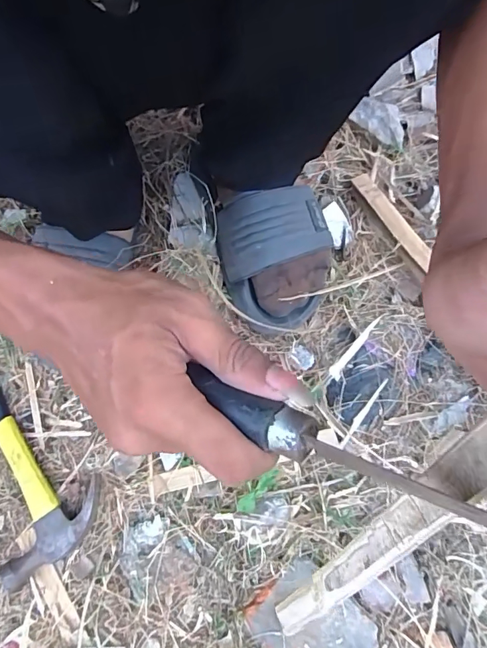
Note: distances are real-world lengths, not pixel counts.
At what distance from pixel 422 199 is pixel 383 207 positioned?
0.068 metres

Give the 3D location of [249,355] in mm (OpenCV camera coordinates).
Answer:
(3, 13, 189)

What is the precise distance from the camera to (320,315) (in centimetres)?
45.3

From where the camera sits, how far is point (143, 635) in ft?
1.130

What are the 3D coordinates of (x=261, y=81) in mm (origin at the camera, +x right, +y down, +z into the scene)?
(12, -164, 298)

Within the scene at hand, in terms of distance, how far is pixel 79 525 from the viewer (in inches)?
13.78

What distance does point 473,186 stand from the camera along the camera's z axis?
0.178 metres

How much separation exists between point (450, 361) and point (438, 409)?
2.22 inches

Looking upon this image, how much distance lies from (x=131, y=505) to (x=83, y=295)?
9.63 inches

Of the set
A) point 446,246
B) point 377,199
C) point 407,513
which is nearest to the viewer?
point 446,246

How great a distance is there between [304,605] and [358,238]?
355mm

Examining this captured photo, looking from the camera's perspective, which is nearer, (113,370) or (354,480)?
(113,370)

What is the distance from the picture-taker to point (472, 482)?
16.3 cm

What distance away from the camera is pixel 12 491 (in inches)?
14.80

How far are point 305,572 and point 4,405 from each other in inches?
11.74

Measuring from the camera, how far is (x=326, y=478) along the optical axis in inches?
15.37

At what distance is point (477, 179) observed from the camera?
0.178m

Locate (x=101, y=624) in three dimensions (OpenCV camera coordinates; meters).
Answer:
(-0.111, 0.234, 0.340)

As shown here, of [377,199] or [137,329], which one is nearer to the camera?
[137,329]

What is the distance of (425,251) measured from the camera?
1.526ft

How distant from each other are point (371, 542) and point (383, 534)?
0.49 inches

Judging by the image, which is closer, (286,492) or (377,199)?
(286,492)

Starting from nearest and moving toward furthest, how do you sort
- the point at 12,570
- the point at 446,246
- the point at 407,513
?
1. the point at 446,246
2. the point at 407,513
3. the point at 12,570
